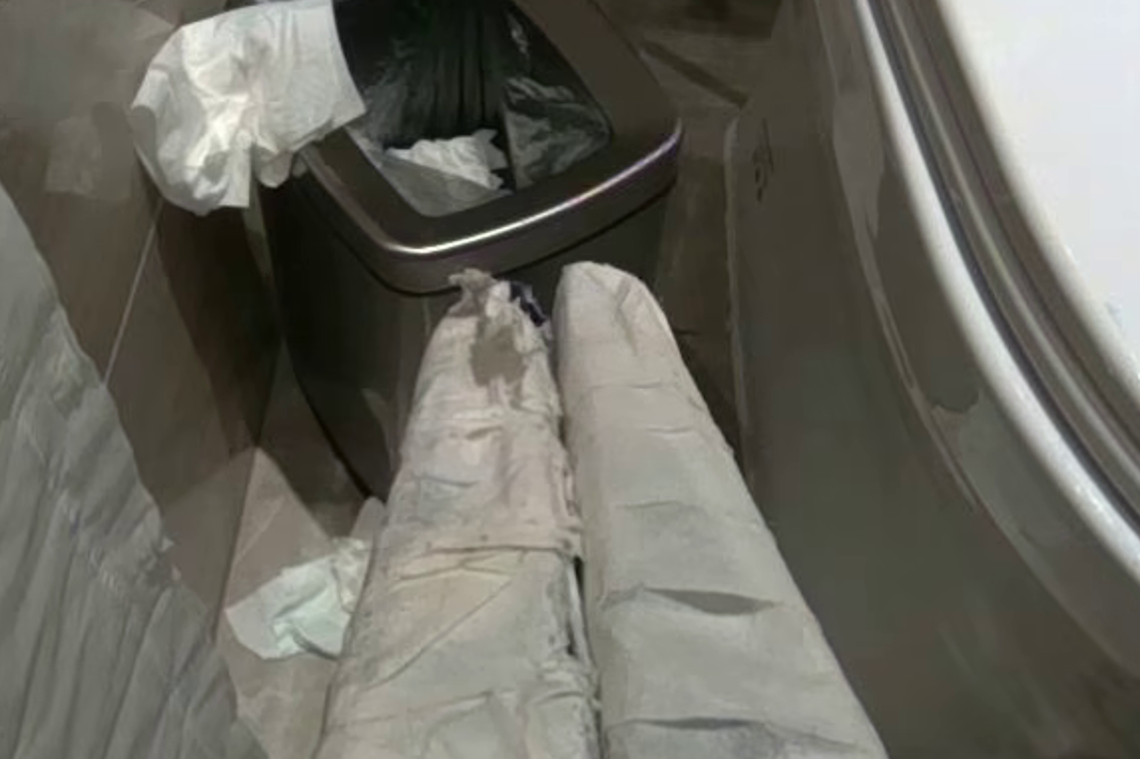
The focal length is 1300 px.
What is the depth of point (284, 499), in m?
0.848
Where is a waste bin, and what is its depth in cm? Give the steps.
Location: (513, 90)
Opposite edges: (274, 271), (597, 8)
Size in the image = √((597 - 274)² + (271 - 8)²) = 417 px
Physical size ≈ 21.6 cm
Distance from the camera = focal length × physical size / size in the image = 1300 × 21.6 / 417 = 67.3 cm
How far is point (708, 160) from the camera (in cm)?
99.5
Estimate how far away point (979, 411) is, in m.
0.409
